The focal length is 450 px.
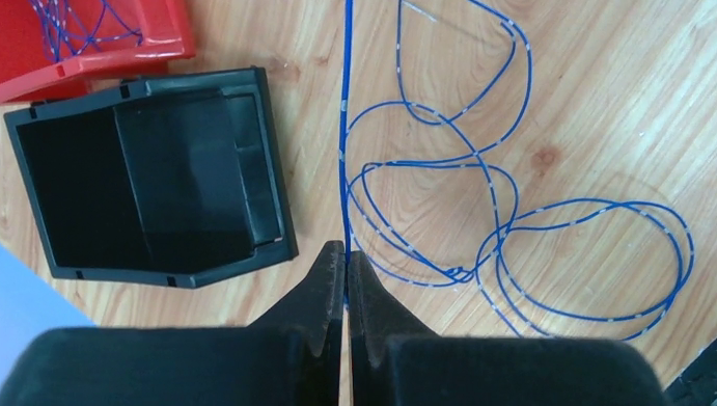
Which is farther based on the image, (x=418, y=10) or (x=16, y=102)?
(x=16, y=102)

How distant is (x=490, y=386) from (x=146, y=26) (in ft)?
0.98

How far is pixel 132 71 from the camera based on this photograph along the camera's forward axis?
284 mm

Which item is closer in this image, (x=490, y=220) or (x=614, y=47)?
(x=614, y=47)

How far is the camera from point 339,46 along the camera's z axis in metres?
0.27

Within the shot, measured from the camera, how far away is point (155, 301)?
0.40m

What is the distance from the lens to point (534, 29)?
0.22m

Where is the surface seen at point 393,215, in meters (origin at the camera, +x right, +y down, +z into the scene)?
(0.022, 0.008, 0.282)

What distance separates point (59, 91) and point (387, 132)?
22.9 cm

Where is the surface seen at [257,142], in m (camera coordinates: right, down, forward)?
(-0.061, -0.036, 0.267)

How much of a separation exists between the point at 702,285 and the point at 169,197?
1.147 ft

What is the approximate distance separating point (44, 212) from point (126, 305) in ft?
0.48

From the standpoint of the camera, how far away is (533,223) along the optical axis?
0.818 ft

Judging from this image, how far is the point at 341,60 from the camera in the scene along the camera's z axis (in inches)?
10.62

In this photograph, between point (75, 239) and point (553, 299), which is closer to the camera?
point (553, 299)

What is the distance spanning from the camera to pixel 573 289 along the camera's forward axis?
0.25 metres

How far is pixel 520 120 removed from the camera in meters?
0.24
